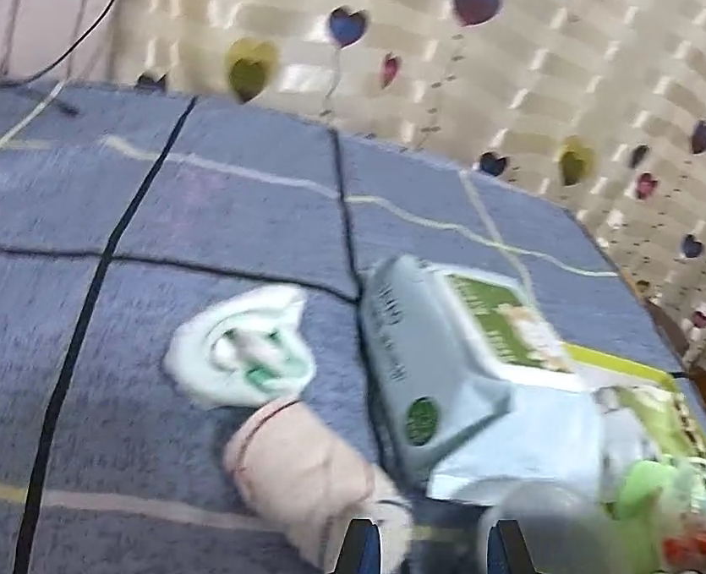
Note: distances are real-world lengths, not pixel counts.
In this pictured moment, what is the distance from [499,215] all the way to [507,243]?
2.57 inches

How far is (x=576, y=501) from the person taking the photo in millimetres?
190

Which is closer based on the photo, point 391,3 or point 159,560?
point 159,560

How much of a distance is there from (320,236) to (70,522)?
273mm

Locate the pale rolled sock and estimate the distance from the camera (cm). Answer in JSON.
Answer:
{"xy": [310, 483], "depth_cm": 18.0}

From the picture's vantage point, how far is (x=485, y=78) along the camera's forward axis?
2.100 feet

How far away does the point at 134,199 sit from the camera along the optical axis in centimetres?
35.5

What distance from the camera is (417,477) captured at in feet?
0.758

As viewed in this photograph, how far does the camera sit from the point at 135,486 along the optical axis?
0.633 feet

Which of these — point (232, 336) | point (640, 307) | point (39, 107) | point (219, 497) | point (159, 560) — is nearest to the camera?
point (159, 560)

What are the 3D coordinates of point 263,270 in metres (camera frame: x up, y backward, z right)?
(0.011, -0.332, -0.057)

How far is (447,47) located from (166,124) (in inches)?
14.60

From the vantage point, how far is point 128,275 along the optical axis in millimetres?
291

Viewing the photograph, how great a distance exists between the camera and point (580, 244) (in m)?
0.587

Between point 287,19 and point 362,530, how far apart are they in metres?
0.556

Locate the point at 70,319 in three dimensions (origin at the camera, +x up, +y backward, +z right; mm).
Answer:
(-10, -253, -153)

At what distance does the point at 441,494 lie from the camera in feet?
0.685

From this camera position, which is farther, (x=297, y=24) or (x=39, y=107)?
(x=297, y=24)
